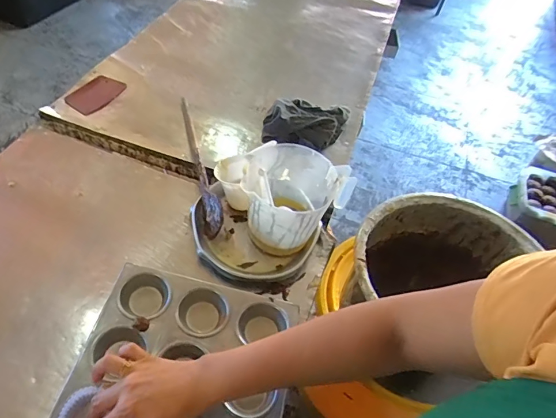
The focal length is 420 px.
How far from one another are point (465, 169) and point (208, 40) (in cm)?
169.4

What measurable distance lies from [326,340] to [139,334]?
0.252 metres

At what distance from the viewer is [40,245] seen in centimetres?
62.5

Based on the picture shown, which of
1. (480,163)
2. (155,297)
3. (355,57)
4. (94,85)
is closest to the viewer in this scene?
(155,297)

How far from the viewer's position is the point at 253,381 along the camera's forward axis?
438mm

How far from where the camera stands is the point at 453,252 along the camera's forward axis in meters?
0.897

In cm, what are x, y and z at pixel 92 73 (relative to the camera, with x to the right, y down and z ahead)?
(-41.7, -30.4, 90.1)

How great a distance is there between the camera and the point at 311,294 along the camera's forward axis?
2.062 feet

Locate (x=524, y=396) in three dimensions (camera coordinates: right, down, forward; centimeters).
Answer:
(13.9, 10.6, 24.8)

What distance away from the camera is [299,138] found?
2.743 feet

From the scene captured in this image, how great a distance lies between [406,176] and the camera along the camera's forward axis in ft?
7.117

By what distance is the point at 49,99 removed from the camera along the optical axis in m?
2.228

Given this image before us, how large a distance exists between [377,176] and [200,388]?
72.34 inches

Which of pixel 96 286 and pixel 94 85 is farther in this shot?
pixel 94 85

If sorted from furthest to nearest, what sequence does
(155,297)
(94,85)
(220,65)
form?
1. (220,65)
2. (94,85)
3. (155,297)

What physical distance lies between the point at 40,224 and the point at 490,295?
633mm

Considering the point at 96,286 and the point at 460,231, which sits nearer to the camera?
the point at 96,286

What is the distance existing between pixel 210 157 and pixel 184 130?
0.278 feet

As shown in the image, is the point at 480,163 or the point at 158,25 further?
the point at 480,163

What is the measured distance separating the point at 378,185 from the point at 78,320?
1.743m

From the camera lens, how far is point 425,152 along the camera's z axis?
7.613 feet

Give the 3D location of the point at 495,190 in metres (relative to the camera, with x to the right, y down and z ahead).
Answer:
(1.102, -0.096, 2.223)

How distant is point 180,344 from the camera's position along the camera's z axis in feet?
1.736
